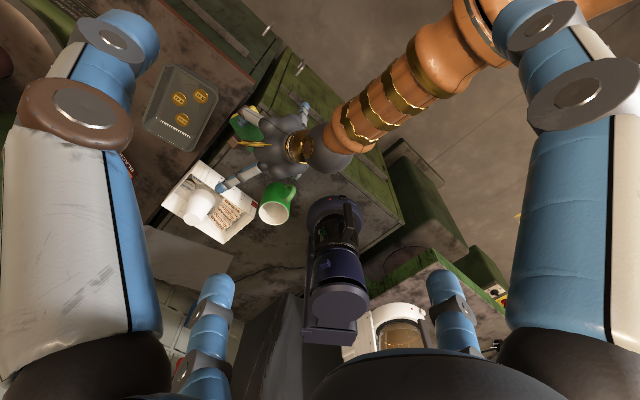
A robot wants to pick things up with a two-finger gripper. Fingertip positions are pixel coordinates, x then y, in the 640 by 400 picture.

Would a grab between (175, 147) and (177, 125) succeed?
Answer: Yes

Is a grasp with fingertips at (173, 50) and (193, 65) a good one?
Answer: No

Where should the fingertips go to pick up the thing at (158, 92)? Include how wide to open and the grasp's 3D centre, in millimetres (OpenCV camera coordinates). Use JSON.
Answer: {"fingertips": [[145, 86], [167, 111]], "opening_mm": 65, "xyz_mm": [-369, -228, 695]}

